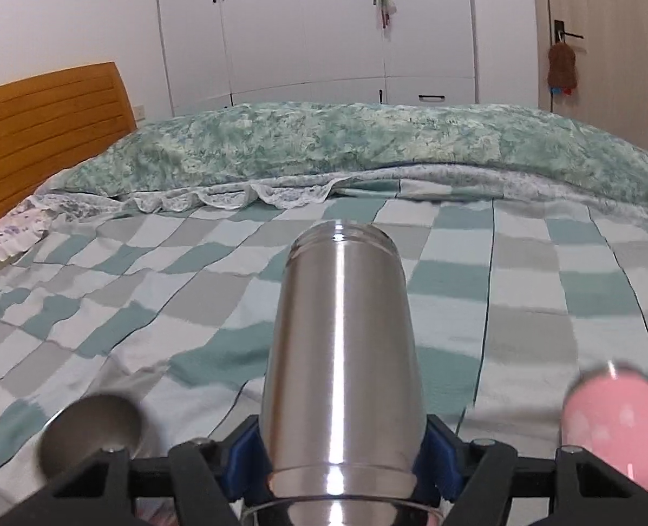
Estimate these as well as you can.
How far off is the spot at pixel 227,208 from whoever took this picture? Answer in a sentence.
The distance between the lens and the spot at pixel 227,208 is 32.9 inches.

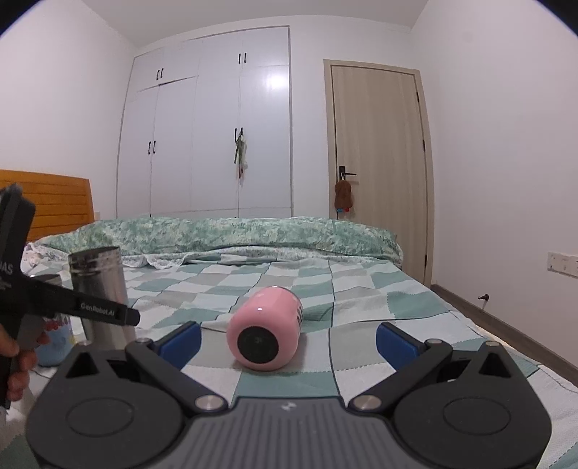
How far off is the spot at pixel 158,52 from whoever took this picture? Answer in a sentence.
The distance between the lens and the spot at pixel 158,52 is 76.5 inches.

